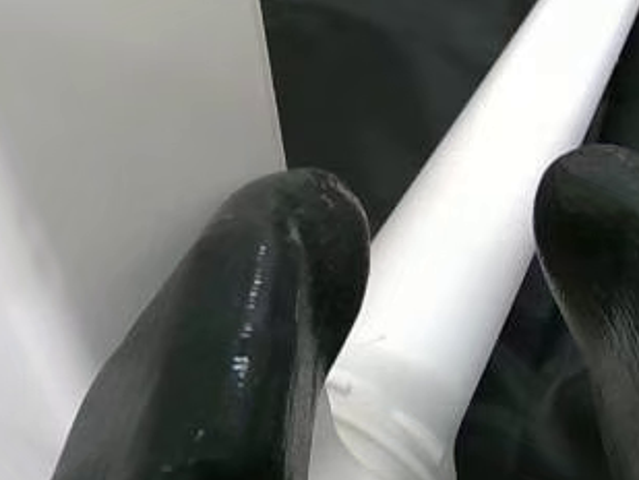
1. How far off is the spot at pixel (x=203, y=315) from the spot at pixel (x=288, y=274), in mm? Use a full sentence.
The Euclidean distance from the spot at pixel (x=288, y=274) to the spot at pixel (x=203, y=315) measures 9 mm.
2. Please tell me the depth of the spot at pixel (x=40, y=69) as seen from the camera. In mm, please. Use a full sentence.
Measured from the camera, the spot at pixel (x=40, y=69) is 72 mm away.
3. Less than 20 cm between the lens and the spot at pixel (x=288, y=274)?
yes
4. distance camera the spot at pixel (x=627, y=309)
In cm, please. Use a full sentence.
The spot at pixel (x=627, y=309) has a depth from the camera of 7.6 cm.
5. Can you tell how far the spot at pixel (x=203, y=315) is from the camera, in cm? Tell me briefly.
The spot at pixel (x=203, y=315) sits 6.7 cm from the camera.
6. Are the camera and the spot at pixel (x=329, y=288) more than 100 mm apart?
no
